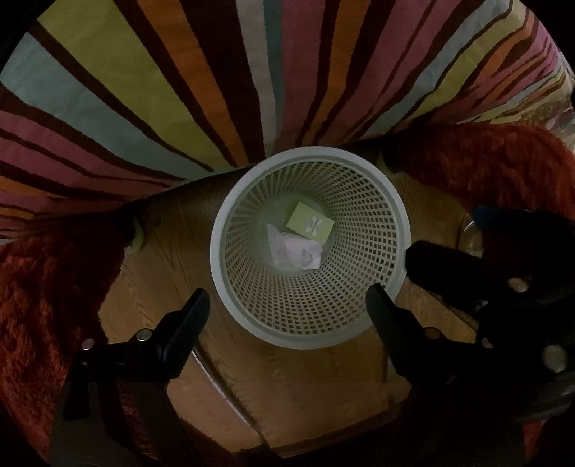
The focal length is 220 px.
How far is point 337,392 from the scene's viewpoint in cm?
56.0

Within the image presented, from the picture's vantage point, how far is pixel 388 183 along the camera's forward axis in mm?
245

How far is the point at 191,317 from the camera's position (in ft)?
0.287

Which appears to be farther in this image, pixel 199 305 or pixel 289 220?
pixel 289 220

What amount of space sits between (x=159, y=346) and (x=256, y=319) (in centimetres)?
19.9

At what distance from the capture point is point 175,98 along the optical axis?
0.101 m

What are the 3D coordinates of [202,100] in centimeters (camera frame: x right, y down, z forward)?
(-5.4, -8.4, 11.4)

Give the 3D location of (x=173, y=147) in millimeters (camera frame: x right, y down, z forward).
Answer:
(-95, -72, 157)

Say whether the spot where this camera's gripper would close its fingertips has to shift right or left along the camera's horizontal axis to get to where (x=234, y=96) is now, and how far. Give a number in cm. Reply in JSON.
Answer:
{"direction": "left", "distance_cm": 3.4}

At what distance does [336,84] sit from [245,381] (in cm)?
66.3

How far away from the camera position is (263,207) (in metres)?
0.404

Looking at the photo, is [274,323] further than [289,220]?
No

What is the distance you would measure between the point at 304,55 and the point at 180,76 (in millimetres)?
72

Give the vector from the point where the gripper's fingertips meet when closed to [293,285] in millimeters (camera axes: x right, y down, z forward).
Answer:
(13, 63, 279)

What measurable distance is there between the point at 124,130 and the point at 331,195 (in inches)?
12.82

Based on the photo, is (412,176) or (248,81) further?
(412,176)

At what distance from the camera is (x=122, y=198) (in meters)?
0.213

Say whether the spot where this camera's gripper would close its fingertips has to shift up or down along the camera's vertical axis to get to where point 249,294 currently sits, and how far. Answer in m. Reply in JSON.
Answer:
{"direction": "down", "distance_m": 0.047}

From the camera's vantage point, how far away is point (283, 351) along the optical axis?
1.675 feet

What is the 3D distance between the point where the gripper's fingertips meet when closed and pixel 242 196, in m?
0.136

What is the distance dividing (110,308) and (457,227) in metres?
1.034

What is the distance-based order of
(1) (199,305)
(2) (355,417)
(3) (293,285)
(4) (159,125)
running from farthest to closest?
(2) (355,417) > (3) (293,285) > (4) (159,125) > (1) (199,305)

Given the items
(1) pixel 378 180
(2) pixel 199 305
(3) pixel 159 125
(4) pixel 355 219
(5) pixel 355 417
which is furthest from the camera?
(5) pixel 355 417

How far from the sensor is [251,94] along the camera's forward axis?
125 mm

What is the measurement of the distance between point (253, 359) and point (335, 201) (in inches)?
17.25

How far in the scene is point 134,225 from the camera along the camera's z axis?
39.7 cm

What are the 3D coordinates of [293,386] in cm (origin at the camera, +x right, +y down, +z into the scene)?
(1.8, 44.6, 53.3)
